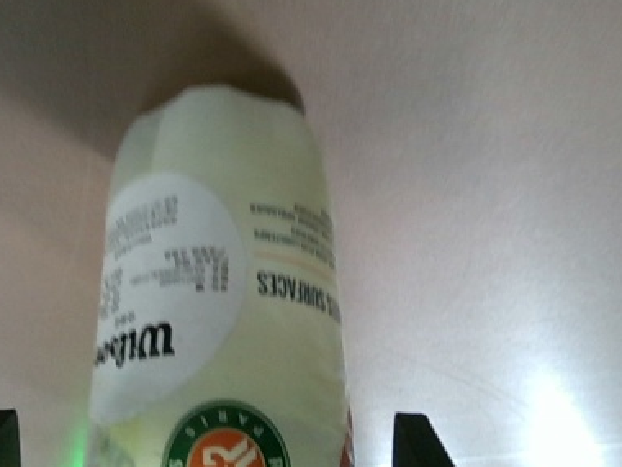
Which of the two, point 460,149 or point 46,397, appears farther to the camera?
point 46,397

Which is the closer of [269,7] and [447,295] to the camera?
[269,7]

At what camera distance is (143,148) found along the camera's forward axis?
19.4cm

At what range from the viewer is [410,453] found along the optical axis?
0.139m

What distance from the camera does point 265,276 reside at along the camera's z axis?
165 mm

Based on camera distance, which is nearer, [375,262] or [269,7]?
[269,7]

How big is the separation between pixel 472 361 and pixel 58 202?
1.035ft

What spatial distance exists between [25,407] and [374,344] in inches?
11.37

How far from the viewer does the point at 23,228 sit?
26.7 centimetres

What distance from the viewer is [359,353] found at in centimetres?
42.9

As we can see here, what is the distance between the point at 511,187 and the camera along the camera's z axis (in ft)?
0.883

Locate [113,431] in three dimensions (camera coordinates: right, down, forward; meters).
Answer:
(-0.048, 0.048, 0.151)

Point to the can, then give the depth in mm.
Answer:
(216, 415), 146 mm

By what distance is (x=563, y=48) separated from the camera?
203 mm

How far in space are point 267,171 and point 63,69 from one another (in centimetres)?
7.3

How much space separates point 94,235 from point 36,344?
0.147m

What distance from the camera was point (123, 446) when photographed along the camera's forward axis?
5.82 inches

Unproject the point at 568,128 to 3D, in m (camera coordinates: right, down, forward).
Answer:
(0.093, -0.038, 0.238)
